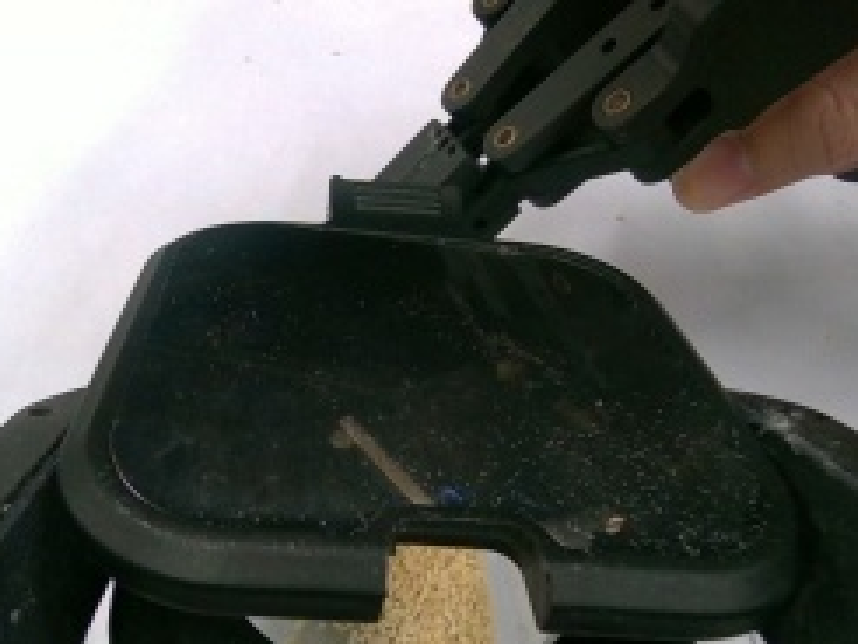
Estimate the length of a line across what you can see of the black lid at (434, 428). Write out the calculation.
Physical span: about 7.2 cm
Edges: (81, 409), (756, 447)
Apparent span = sqrt((756 - 81)^2 + (447 - 409)^2) = 676 px
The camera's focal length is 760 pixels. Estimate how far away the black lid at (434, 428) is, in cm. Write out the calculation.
Depth = focal length * physical span / apparent span = 760 * 7.2 / 676 = 8.1 cm
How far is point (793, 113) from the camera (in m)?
0.140
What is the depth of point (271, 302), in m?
0.091
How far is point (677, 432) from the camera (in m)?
0.082
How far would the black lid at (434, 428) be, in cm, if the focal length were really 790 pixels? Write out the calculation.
Depth = focal length * physical span / apparent span = 790 * 7.2 / 676 = 8.4 cm
